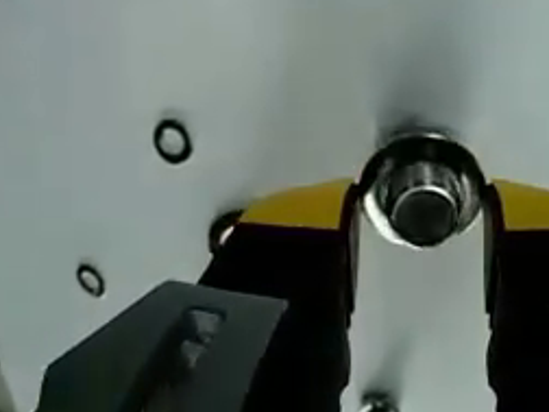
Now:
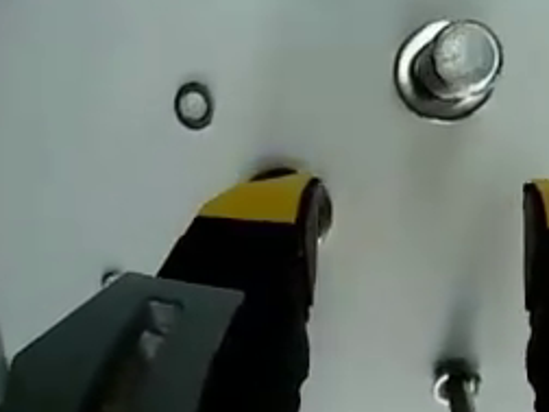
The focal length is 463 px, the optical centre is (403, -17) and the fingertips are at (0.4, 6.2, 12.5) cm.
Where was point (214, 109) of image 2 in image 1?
[192, 147]
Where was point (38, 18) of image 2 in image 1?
[30, 20]
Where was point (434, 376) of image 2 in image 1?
[360, 403]
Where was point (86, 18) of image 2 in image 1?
[75, 32]
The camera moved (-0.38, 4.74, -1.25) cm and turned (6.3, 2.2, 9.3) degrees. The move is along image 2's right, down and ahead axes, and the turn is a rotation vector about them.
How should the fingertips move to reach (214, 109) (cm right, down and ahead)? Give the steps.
Match in image 1: (192, 147)
Lens distortion: too large to triangulate
Depth by eye ≈ 16.3 cm
Right of the camera ≈ -7.3 cm
Down from the camera ≈ 4.9 cm
From the fingertips = (right, down, depth) - fingertips = (-7.3, 4.9, 16.3) - (0.4, 6.2, 12.5) = (-7.7, -1.3, 3.8) cm
Between the fingers? no
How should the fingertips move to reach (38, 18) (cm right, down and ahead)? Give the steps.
Match in image 1: (30, 20)
Lens distortion: too large to triangulate
Depth by eye ≈ 17.2 cm
Right of the camera ≈ -17.7 cm
Down from the camera ≈ 1.7 cm
From the fingertips = (right, down, depth) - fingertips = (-17.7, 1.7, 17.2) - (0.4, 6.2, 12.5) = (-18.1, -4.5, 4.7) cm
Between the fingers? no
